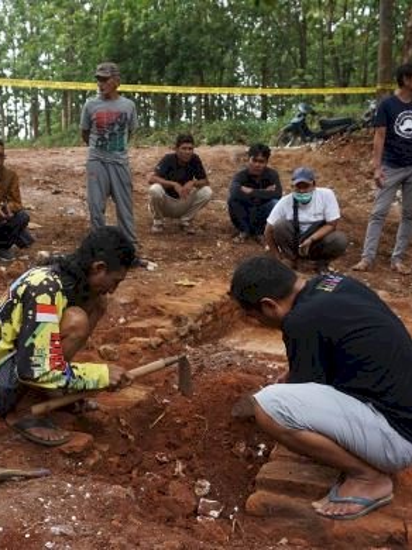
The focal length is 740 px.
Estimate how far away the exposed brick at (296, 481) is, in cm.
287.3
